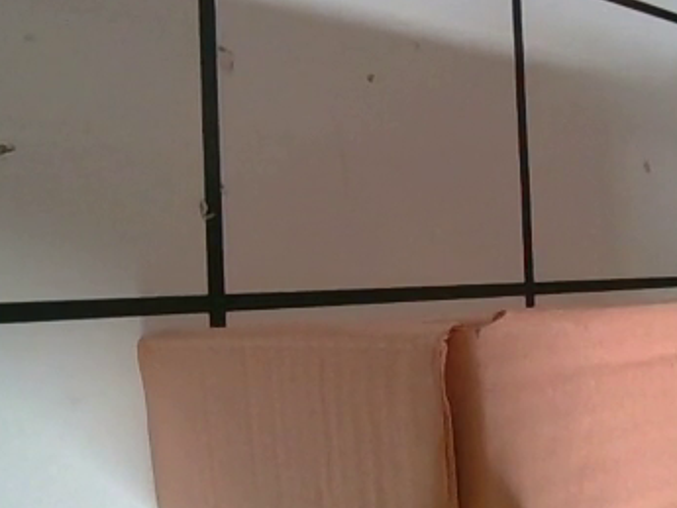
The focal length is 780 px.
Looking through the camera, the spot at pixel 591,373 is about 0.10 m away.
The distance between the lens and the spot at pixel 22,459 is 0.16 m.
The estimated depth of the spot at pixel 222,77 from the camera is 0.18 m.
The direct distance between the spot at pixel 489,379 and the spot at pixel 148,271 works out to 0.10 m.
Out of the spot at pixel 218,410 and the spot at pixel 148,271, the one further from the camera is the spot at pixel 148,271.
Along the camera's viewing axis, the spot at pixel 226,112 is 0.18 m out.
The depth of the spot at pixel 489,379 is 0.09 m.
